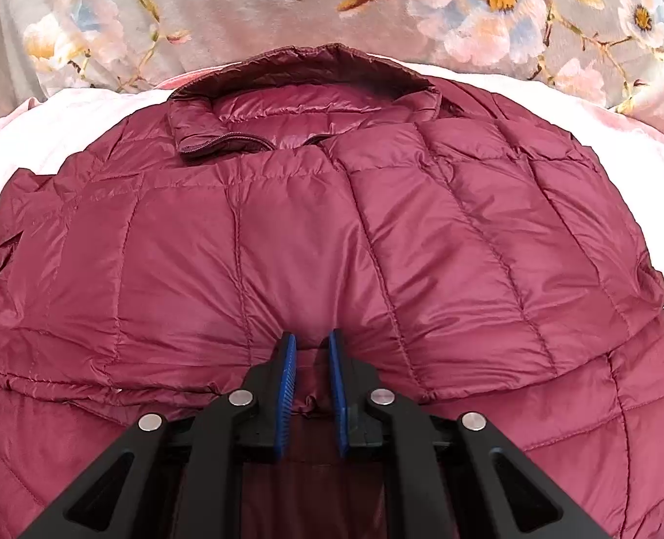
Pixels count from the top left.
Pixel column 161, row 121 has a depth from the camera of 23 centimeters.
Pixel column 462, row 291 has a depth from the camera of 12 centimeters.
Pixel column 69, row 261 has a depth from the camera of 13 centimeters.
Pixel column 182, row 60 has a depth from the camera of 34 centimeters.
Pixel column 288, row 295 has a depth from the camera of 12 centimeters.
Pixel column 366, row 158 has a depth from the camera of 16 centimeters.
